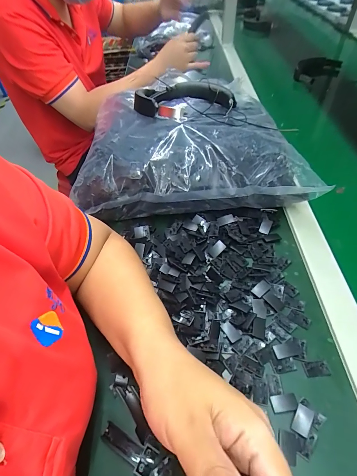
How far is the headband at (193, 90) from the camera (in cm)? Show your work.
Edges: (134, 102), (234, 95)
Real span ≈ 17.6 cm
Apparent span = √((234 − 134)² + (102 − 95)²) = 100 px
Focal length ≈ 270 px
Depth = focal length × real span ÷ apparent span = 270 × 17.6 ÷ 100 = 47.5 cm
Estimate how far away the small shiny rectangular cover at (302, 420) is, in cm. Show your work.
Edges: (308, 407), (298, 434)
Real span ≈ 2.9 cm
Apparent span = √((308 − 298)² + (434 − 407)²) = 29 px
Depth = focal length × real span ÷ apparent span = 270 × 2.9 ÷ 29 = 27.0 cm
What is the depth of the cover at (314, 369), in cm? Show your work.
Edges: (304, 370), (328, 367)
Real span ≈ 2.7 cm
Apparent span = √((328 − 304)² + (370 − 367)²) = 24 px
Depth = focal length × real span ÷ apparent span = 270 × 2.7 ÷ 24 = 30.4 cm
